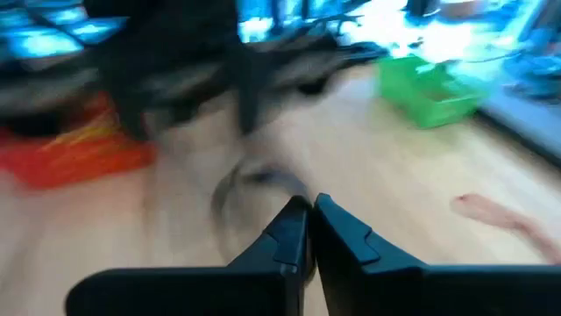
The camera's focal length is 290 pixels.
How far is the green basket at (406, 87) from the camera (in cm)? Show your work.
Real size ≈ 15.8 cm
Opposite edges: (382, 60), (461, 118)
Size in the image = √((461 - 382)² + (118 - 60)²) = 98 px
Distance = focal length · real size / size in the image = 290 · 15.8 / 98 = 46.8 cm
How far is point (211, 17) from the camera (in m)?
0.14
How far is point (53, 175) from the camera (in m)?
0.29
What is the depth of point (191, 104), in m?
0.16
